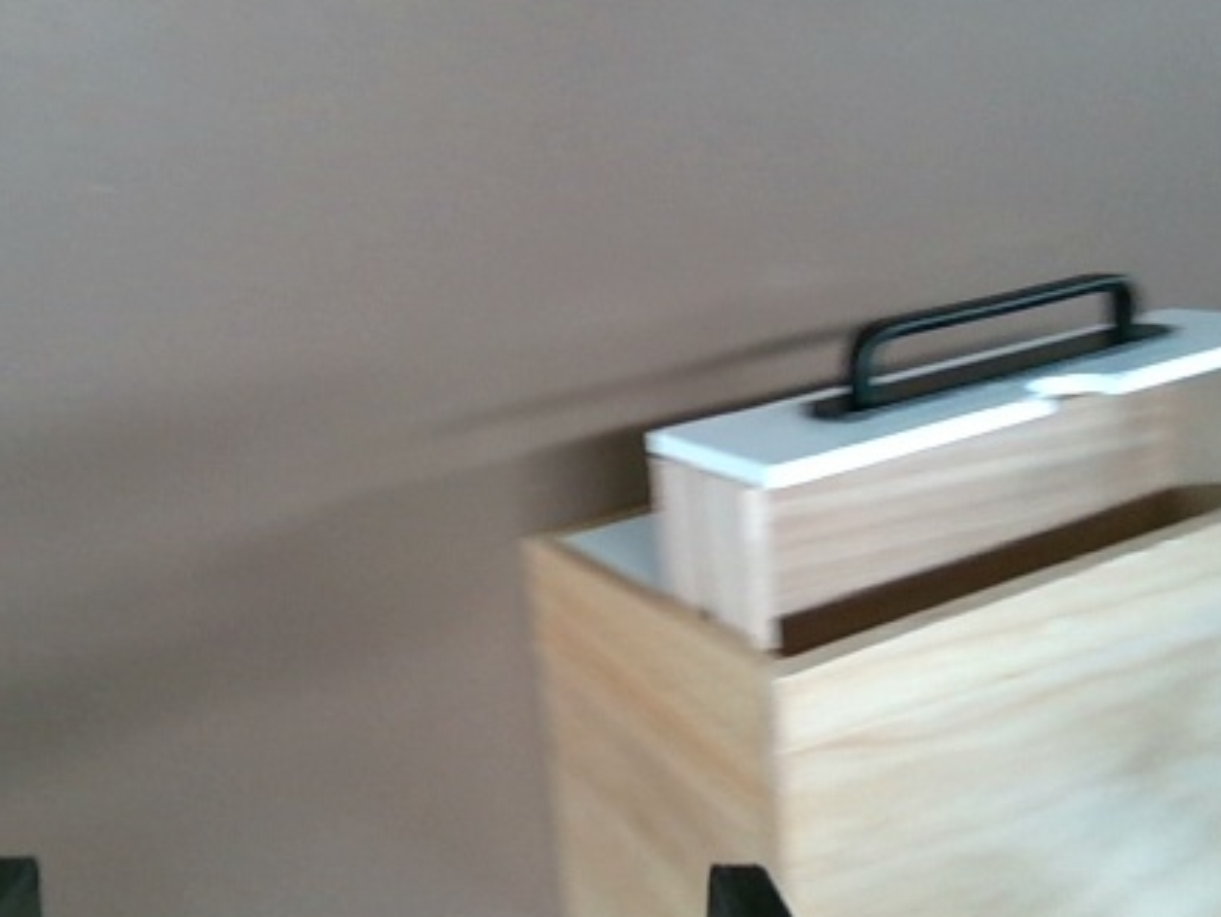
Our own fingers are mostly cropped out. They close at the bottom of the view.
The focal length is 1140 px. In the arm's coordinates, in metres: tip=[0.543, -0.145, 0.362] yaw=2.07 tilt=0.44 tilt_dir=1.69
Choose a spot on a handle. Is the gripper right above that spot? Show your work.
Handle: pixel (866, 395)
Where the gripper would land: (87, 418)
Error right in the picture ≈ 0.303 m
Error up in the picture ≈ 0.008 m
Picture right, in the arm's axes = (cos(yaw), sin(yaw)) = (cos(2.07), sin(2.07)) = (-0.479, 0.878)
Picture up, in the arm's axes = (-sin(yaw), cos(yaw)) = (-0.878, -0.479)
Move = error right × picture right + error up × picture up = 0.303 × (-0.479, 0.878) + 0.008 × (-0.878, -0.479) = (-0.152, 0.262) m
New position = tip + move = (0.543, -0.145) + (-0.152, 0.262) = (0.391, 0.117) m
Length of the move = √((-0.152)² + 0.262²) = 0.303 m
Lined up (within 0.02 m)? 0.303 ≥ 0.02, so no
